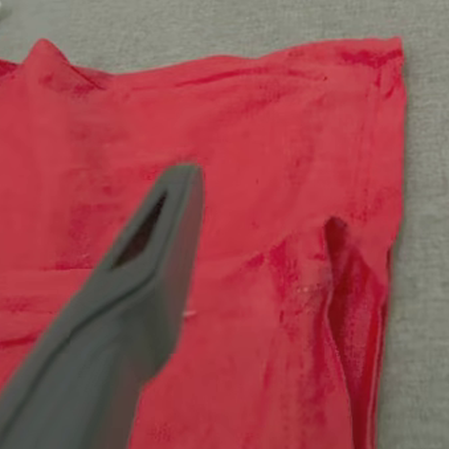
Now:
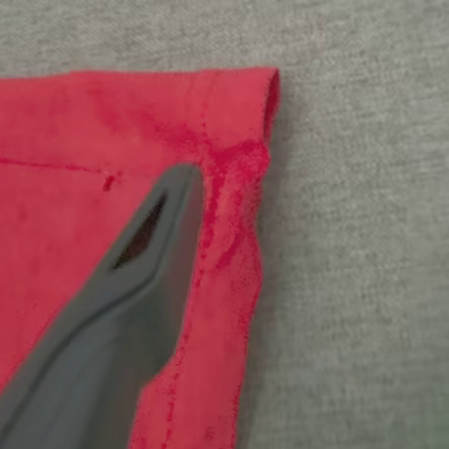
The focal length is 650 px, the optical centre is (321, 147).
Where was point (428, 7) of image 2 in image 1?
out of view
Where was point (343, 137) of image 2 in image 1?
out of view
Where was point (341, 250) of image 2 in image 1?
out of view
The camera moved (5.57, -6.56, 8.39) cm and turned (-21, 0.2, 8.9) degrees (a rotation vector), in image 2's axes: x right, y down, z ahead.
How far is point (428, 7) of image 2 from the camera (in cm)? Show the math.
Match in image 1: out of view, so can't triangulate
Depth by eye ≈ 13.8 cm
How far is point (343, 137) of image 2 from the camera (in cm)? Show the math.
Match in image 1: out of view, so can't triangulate
Depth by eye ≈ 13.1 cm
